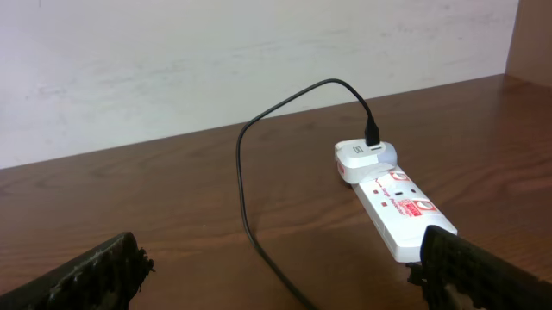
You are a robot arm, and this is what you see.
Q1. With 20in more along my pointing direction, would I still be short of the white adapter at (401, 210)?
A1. No

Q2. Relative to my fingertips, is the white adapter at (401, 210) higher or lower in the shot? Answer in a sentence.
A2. The white adapter at (401, 210) is higher in the shot.

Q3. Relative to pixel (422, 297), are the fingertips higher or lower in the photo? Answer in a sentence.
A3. In the photo, the fingertips appear higher than pixel (422, 297).

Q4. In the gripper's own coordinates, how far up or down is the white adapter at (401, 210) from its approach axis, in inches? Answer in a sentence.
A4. Go 4.2in down.

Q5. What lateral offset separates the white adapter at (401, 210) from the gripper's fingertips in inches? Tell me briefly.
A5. Just about 5.3in to the right.

